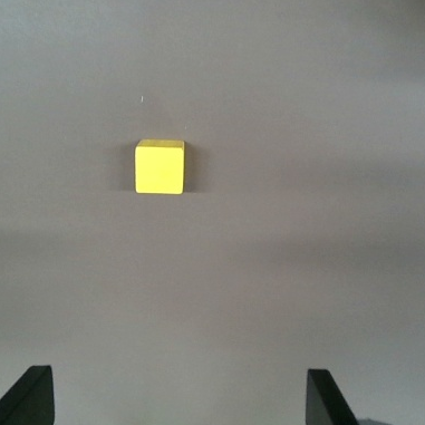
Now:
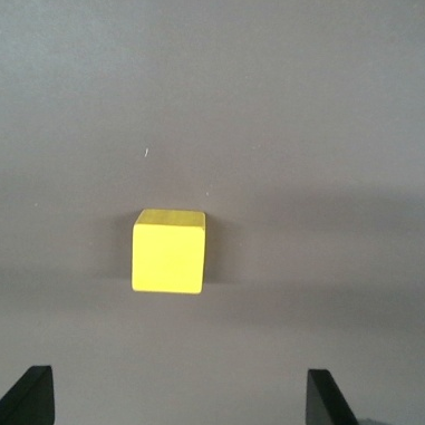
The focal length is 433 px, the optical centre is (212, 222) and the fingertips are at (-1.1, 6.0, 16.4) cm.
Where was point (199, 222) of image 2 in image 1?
[179, 146]
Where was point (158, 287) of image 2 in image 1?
[153, 190]
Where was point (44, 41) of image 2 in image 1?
[68, 21]
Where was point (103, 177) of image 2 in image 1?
[111, 117]
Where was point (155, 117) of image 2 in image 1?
[147, 74]
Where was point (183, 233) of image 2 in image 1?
[168, 153]
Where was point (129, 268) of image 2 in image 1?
[132, 182]
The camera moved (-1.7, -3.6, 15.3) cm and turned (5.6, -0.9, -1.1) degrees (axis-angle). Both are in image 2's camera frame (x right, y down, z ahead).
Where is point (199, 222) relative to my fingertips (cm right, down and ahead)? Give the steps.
In image 1: (179, 146)
Lens distortion: small
With the camera's turn undone = (179, 146) rotated by (-5.6, 0.9, 1.1) degrees = (187, 189)
Parallax in y = 189 - 222 = -33 px
Pixels from centre = 189 - 222 = -33 px
Depth = (focal length × move down - pixels from centre × move ahead) / parallax = (433 × (-3.6) - (-33) × 15.3) / (-33) = (-1558.8 - (-504.9)) / (-33) = -1053.9 / (-33) = 31.9 cm
Right of the camera = (x - centre x) × depth / focal length = (199 - 212) × 31.9 / 433 = -1.0 cm
Down from the camera = (y - centre y) × depth / focal length = (222 - 222) × 31.9 / 433 = 0.0 cm
From the fingertips = (right, down, depth) - fingertips = (-1.0, 0.0, 31.9) - (-1.1, 6.0, 16.4) = (0.1, -6.0, 15.5) cm
Would the fingertips close on that exact spot? no
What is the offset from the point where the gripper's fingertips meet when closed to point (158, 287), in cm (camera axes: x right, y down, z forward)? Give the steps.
In image 1: (153, 190)
Lens distortion: small
With the camera's turn undone = (153, 190) rotated by (-5.6, 0.9, 1.1) degrees = (160, 231)
Parallax in y = 231 - 287 = -56 px
Pixels from centre = 231 - 222 = 9 px
Depth = (focal length × move down - pixels from centre × move ahead) / parallax = (433 × (-3.6) - 9 × 15.3) / (-56) = (-1558.8 - 137.7) / (-56) = -1696.5 / (-56) = 30.3 cm
Right of the camera = (x - centre x) × depth / focal length = (158 - 212) × 30.3 / 433 = -3.8 cm
Down from the camera = (y - centre y) × depth / focal length = (287 - 222) × 30.3 / 433 = 4.5 cm
From the fingertips = (right, down, depth) - fingertips = (-3.8, 4.5, 30.3) - (-1.1, 6.0, 16.4) = (-2.7, -1.5, 13.9) cm
Would the fingertips close on that exact spot? no
